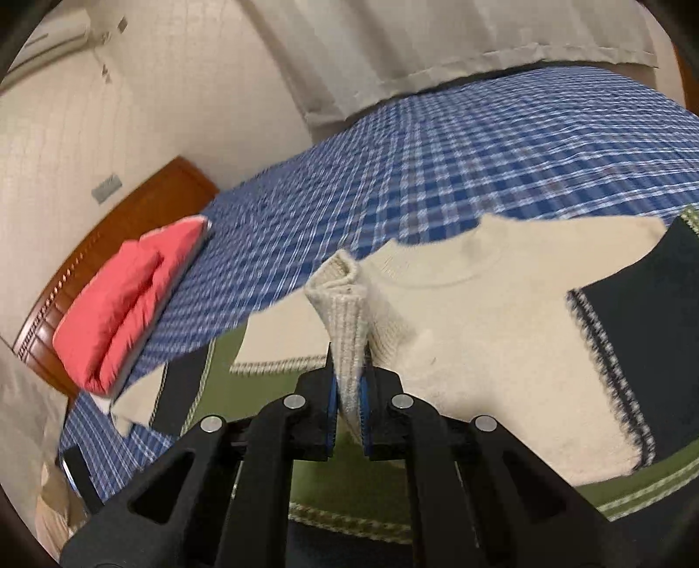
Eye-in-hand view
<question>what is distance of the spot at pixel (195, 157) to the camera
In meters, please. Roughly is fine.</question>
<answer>1.16 meters</answer>
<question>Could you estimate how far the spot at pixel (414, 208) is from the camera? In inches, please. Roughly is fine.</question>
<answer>13 inches</answer>
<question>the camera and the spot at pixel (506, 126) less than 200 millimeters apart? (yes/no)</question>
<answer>no</answer>
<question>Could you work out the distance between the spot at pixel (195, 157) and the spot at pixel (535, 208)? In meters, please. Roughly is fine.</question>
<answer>1.51 meters</answer>
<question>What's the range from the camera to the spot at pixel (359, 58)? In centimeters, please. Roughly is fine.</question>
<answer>70 centimeters</answer>
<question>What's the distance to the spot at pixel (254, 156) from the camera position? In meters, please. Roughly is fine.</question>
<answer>1.14 meters</answer>
